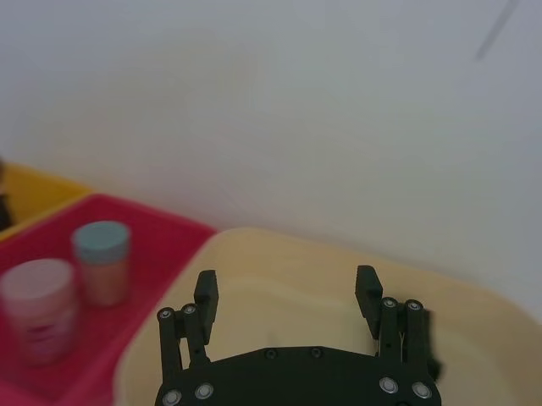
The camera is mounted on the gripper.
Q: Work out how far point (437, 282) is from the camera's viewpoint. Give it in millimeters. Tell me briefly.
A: The depth at point (437, 282) is 418 mm.
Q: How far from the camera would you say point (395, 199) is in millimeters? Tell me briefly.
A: Along the camera's viewing axis, point (395, 199) is 441 mm out.
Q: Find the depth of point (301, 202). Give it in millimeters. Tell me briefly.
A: From the lens, point (301, 202) is about 480 mm away.
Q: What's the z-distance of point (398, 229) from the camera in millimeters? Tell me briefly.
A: From the lens, point (398, 229) is about 459 mm away.
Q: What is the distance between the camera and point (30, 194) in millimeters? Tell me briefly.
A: Along the camera's viewing axis, point (30, 194) is 537 mm out.
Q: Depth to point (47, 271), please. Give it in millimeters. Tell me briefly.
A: Point (47, 271) appears at a camera distance of 329 mm.
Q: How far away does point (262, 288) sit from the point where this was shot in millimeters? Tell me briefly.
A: The range from the camera to point (262, 288) is 460 mm.
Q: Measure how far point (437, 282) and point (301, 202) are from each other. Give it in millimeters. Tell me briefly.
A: distance from point (437, 282) to point (301, 202) is roughly 205 mm
